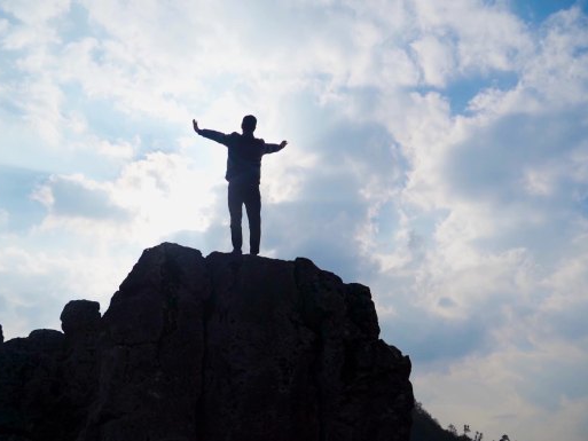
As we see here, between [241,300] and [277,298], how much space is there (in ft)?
1.94

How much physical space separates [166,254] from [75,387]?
379 cm

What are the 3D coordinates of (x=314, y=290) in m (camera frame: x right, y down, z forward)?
(0.33, 1.13, 9.98)

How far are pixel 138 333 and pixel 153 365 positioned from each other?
0.53 m

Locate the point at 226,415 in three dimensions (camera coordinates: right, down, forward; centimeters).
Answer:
(-97, 279, 876)

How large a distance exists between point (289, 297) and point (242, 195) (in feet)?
8.91

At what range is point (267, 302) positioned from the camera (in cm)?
954

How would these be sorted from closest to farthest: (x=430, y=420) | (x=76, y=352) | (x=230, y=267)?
(x=230, y=267) < (x=76, y=352) < (x=430, y=420)

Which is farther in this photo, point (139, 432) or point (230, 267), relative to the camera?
point (230, 267)

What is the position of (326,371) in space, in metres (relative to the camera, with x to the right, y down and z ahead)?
(0.49, 2.32, 9.46)

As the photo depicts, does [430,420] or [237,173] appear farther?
[430,420]

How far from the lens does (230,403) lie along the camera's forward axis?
881cm

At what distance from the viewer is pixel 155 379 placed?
28.7 feet

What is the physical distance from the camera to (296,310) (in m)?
9.70

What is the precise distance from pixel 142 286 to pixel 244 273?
1597mm

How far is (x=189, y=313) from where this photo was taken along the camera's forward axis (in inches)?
370

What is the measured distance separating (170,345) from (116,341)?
0.79m

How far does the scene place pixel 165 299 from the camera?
9.27 meters

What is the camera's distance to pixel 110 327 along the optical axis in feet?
30.0

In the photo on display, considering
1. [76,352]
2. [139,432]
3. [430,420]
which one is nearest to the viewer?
[139,432]

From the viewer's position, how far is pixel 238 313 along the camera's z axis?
9.35 m

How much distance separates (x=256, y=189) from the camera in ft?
38.7

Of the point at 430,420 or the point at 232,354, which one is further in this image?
the point at 430,420
